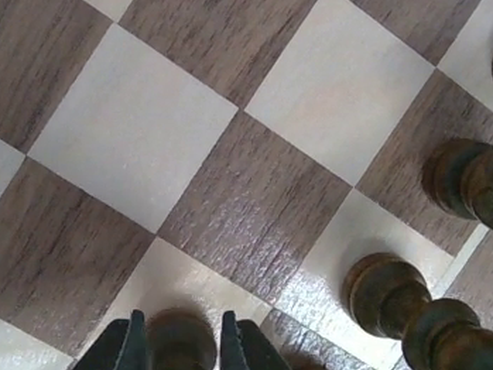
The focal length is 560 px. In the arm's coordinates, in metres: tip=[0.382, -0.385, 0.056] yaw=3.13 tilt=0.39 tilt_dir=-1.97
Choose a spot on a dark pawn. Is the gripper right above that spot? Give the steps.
Dark pawn: at (181, 336)
Where the gripper would land: (176, 322)
Error right in the image ≈ 0.001 m
Error up in the image ≈ -0.004 m
Image right, in the arm's axes = (cos(yaw), sin(yaw)) = (cos(3.13), sin(3.13)) = (-1.000, 0.012)
Image up, in the arm's axes = (-sin(yaw), cos(yaw)) = (-0.012, -1.000)
Move = error right × image right + error up × image up = 0.001 × (-1.000, 0.012) + (-0.004) × (-0.012, -1.000) = (-0.001, 0.004) m
New position = tip + move = (0.382, -0.385) + (-0.001, 0.004) = (0.381, -0.381) m
Distance to move = √((-0.001)² + 0.004²) = 0.004 m
Lined up (within 0.02 m)? 0.004 < 0.02, so yes
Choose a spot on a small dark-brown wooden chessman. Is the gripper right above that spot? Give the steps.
Small dark-brown wooden chessman: at (448, 349)
Where the gripper would land: (176, 322)
Error right in the image ≈ 0.041 m
Error up in the image ≈ 0.002 m
Image right, in the arm's axes = (cos(yaw), sin(yaw)) = (cos(3.13), sin(3.13)) = (-1.000, 0.012)
Image up, in the arm's axes = (-sin(yaw), cos(yaw)) = (-0.012, -1.000)
Move = error right × image right + error up × image up = 0.041 × (-1.000, 0.012) + 0.002 × (-0.012, -1.000) = (-0.041, -0.002) m
New position = tip + move = (0.382, -0.385) + (-0.041, -0.002) = (0.341, -0.387) m
Distance to move = √((-0.041)² + (-0.002)²) = 0.041 m
Lined up (within 0.02 m)? 0.041 ≥ 0.02, so no
